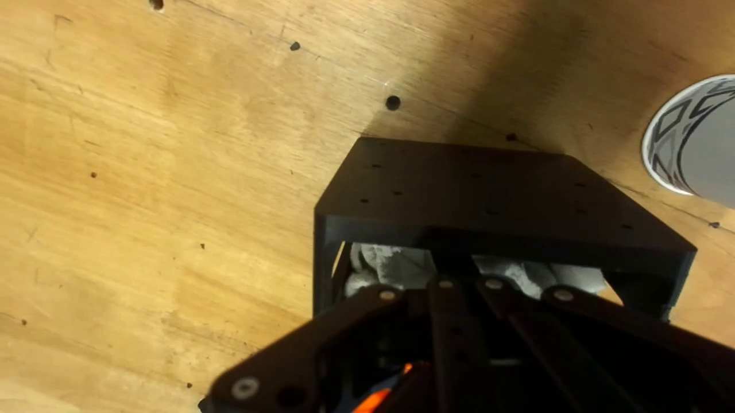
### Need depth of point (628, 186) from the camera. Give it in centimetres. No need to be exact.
About 27 centimetres from the camera.

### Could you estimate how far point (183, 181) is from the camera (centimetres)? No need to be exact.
Around 30 centimetres.

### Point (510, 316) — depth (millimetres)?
Roughly 105 millimetres.

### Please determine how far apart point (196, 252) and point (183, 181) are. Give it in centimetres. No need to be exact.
roughly 6 centimetres

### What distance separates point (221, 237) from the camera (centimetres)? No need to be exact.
Depth: 32 centimetres.

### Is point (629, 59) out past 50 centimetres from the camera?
no

